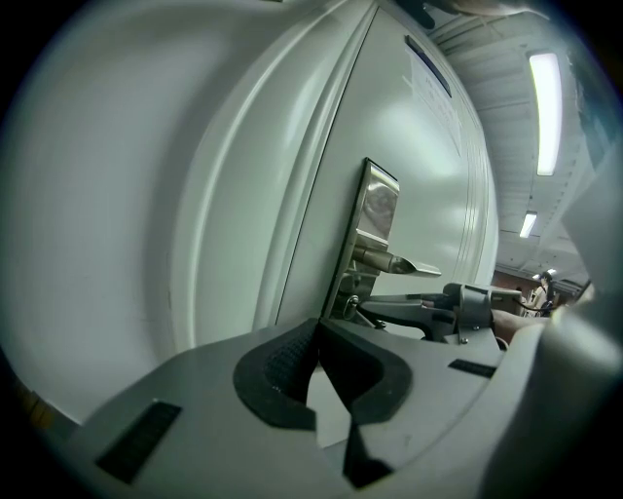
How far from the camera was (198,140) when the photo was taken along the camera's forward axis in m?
0.084

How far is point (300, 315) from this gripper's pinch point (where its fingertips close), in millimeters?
77

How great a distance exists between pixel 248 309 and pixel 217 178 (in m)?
0.128

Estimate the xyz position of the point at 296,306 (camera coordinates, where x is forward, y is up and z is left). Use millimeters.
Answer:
(172, -71, 21)

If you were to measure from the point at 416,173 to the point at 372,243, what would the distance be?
180 millimetres

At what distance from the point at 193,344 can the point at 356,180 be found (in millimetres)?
266

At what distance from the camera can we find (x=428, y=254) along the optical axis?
11.15 inches

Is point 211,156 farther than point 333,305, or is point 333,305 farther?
point 333,305

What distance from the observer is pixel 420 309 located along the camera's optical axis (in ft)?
0.407

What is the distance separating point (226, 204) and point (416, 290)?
0.372 metres

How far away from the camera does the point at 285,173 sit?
0.436 ft

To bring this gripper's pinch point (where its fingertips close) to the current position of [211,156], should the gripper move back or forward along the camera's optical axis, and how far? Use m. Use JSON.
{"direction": "back", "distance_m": 0.020}

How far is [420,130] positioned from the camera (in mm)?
218

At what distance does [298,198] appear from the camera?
148mm

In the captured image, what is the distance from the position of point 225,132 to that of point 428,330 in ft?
0.849

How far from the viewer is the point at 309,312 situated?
18.0cm

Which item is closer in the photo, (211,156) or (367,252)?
(211,156)

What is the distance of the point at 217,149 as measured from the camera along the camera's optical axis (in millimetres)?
91

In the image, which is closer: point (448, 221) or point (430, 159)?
point (430, 159)

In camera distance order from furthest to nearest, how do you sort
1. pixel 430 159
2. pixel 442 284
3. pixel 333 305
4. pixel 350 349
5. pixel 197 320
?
1. pixel 442 284
2. pixel 430 159
3. pixel 333 305
4. pixel 197 320
5. pixel 350 349

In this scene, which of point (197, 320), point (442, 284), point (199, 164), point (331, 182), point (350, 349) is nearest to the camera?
point (350, 349)

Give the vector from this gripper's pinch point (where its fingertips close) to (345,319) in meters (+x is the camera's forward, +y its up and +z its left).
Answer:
(0.082, -0.046, -0.036)

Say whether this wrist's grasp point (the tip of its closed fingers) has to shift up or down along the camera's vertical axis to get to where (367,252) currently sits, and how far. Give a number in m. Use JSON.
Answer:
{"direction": "up", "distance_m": 0.048}

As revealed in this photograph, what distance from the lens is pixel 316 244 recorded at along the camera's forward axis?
169mm

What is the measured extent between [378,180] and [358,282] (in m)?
0.140

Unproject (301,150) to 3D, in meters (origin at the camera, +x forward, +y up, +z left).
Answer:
(0.136, 0.102, 0.013)

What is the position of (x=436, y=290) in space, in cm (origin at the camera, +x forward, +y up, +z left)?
(33.4, -12.0, -34.6)
